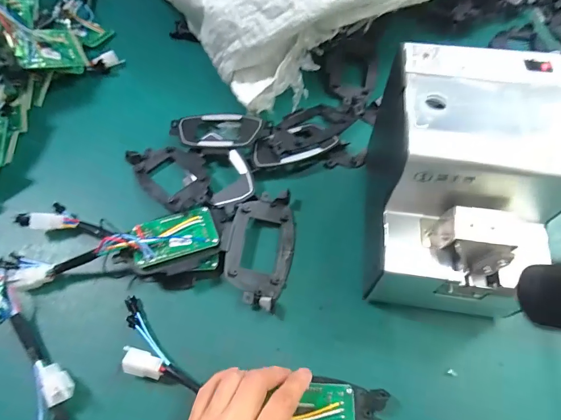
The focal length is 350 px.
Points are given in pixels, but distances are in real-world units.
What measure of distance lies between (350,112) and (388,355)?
10.96 inches

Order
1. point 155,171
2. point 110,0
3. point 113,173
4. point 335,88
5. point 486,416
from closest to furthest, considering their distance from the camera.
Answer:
point 486,416, point 155,171, point 335,88, point 113,173, point 110,0

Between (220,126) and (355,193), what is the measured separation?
0.595 feet

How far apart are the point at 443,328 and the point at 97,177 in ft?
1.533

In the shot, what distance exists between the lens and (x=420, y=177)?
23.9 centimetres

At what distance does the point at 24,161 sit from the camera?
1.368ft

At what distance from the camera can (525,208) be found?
0.913 feet

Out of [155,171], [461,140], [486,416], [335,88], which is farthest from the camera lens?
[335,88]

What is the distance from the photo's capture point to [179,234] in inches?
13.00

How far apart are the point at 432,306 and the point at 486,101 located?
175 mm

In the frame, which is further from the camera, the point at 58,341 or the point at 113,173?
the point at 113,173

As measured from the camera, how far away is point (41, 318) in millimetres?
319

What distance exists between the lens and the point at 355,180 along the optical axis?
0.390 m

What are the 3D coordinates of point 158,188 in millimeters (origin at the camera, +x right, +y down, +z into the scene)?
(-135, -24, 384)

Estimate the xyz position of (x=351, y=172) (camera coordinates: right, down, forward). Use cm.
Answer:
(8.1, -4.3, 39.5)

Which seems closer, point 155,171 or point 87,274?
point 87,274

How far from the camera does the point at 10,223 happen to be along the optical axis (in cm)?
37.3

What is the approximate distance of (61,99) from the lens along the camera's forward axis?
468 millimetres

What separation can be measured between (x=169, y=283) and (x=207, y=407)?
124mm

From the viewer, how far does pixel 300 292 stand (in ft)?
1.071

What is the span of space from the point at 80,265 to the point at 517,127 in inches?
15.09

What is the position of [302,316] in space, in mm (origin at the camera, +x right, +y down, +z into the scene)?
(20, 98, 316)

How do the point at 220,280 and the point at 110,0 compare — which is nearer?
the point at 220,280
